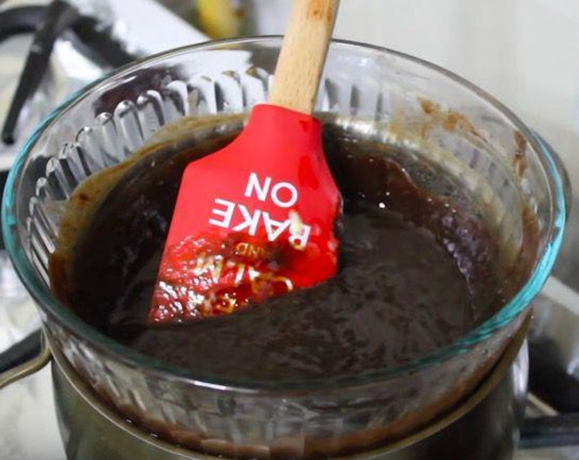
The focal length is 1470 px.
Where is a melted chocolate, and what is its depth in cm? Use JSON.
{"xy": [315, 325], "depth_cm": 50.2}
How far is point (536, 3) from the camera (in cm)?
62.0
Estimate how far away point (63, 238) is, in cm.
54.3
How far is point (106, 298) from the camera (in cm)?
53.2
